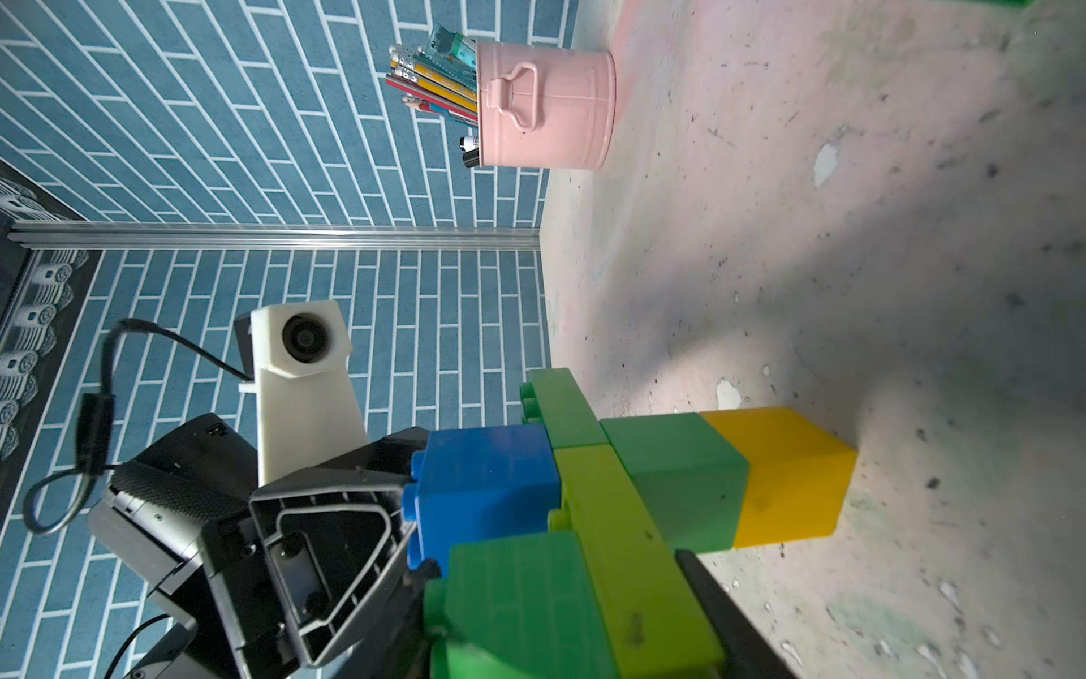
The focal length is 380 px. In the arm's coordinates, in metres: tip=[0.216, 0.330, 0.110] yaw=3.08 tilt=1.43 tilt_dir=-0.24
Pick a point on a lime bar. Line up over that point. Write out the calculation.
Lime bar: pixel (616, 530)
Spot straight below the gripper: (908, 530)
Gap right in the image ~ 0.008 m (measured parallel to the ground, though from here the point appears left of the landing spot)
Gap up in the image ~ 0.017 m
Image right, in the arm's axes = (cos(yaw), sin(yaw)) = (cos(3.08), sin(3.08)) = (-0.998, 0.062)
Image up, in the arm's axes = (-sin(yaw), cos(yaw)) = (-0.062, -0.998)
Move = gap right * image right + gap up * image up = 0.008 * (-0.998, 0.062) + 0.017 * (-0.062, -0.998) = (-0.009, -0.016) m
New position = tip + move = (0.216, 0.330) + (-0.009, -0.016) = (0.207, 0.314) m
Length of the move = sqrt((-0.009)**2 + (-0.016)**2) = 0.018 m
Already lined up (within 0.02 m)? 0.018 < 0.02, so yes
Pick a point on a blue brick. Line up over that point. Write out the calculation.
Blue brick: pixel (487, 488)
Spot straight below the gripper: (908, 530)
Gap right in the image ~ -0.013 m
Gap up in the image ~ 0.014 m
Image right, in the arm's axes = (cos(yaw), sin(yaw)) = (cos(3.08), sin(3.08)) = (-0.998, 0.062)
Image up, in the arm's axes = (-sin(yaw), cos(yaw)) = (-0.062, -0.998)
Move = gap right * image right + gap up * image up = -0.013 * (-0.998, 0.062) + 0.014 * (-0.062, -0.998) = (0.012, -0.015) m
New position = tip + move = (0.216, 0.330) + (0.012, -0.015) = (0.228, 0.315) m
Length of the move = sqrt(0.012**2 + (-0.015)**2) = 0.019 m
Already lined up (within 0.02 m)? 0.019 < 0.02, so yes
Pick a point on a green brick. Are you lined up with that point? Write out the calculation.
Green brick: pixel (517, 599)
Spot straight below the gripper: (908, 530)
Gap right in the image ~ 0.019 m (measured parallel to the ground, though from here the point appears left of the landing spot)
Gap up in the image ~ 0.014 m (measured parallel to the ground, though from here the point appears below the landing spot)
Image right, in the arm's axes = (cos(yaw), sin(yaw)) = (cos(3.08), sin(3.08)) = (-0.998, 0.062)
Image up, in the arm's axes = (-sin(yaw), cos(yaw)) = (-0.062, -0.998)
Move = gap right * image right + gap up * image up = 0.019 * (-0.998, 0.062) + 0.014 * (-0.062, -0.998) = (-0.020, -0.013) m
New position = tip + move = (0.216, 0.330) + (-0.020, -0.013) = (0.196, 0.317) m
Length of the move = sqrt((-0.020)**2 + (-0.013)**2) = 0.024 m
Lined up (within 0.02 m)? 0.024 >= 0.02, so no
